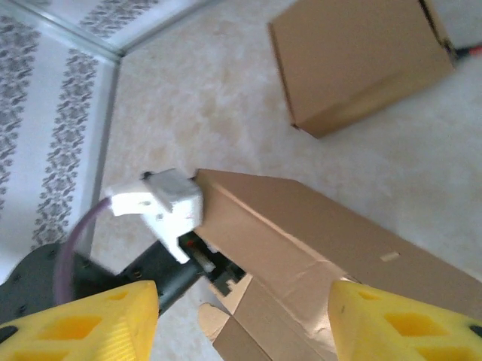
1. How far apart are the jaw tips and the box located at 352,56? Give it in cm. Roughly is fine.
28 centimeters
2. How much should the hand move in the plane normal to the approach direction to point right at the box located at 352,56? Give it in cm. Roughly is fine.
11 centimeters right / 6 centimeters up
